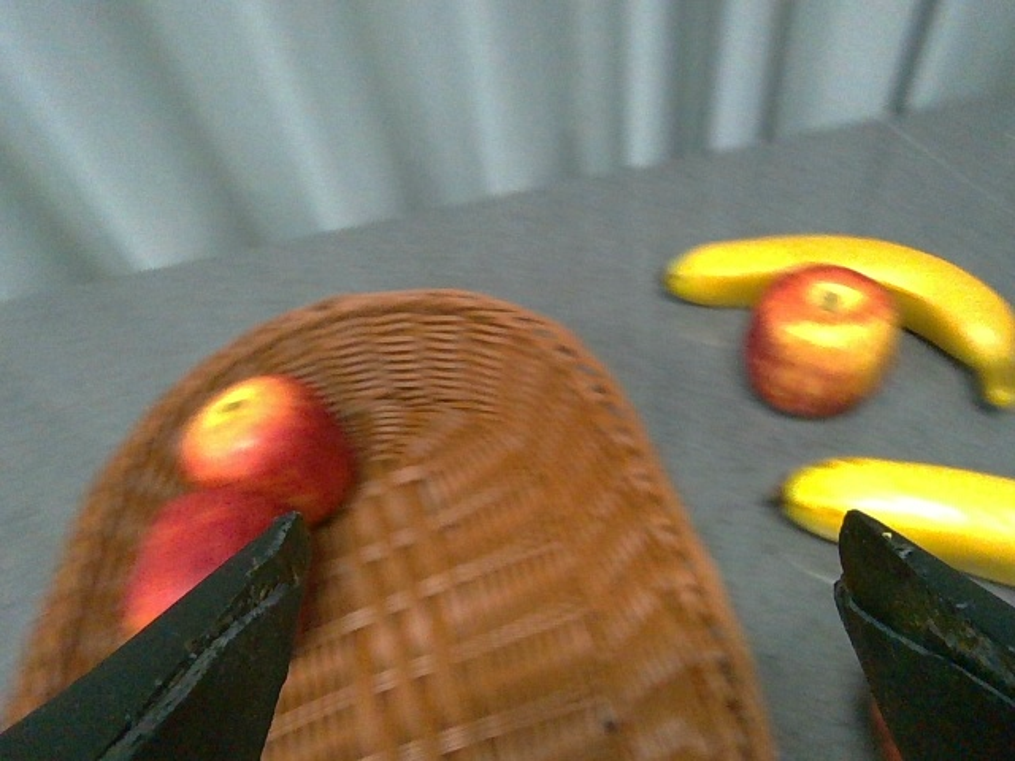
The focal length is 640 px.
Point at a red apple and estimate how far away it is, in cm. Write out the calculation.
Position in the image: (265, 436)
Edge pixels: (196, 414), (354, 470)
Span in the image = sqrt((354 - 196)^2 + (470 - 414)^2) = 168 px
Physical span ≈ 7.7 cm
Depth = focal length * physical span / span in the image = 640 * 7.7 / 168 = 29.3 cm
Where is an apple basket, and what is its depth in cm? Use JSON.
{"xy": [519, 601], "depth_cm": 27.4}
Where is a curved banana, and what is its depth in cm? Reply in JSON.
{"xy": [949, 308], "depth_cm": 33.4}
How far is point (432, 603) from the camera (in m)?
0.278
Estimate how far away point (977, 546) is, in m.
0.245
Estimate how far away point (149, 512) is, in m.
0.287
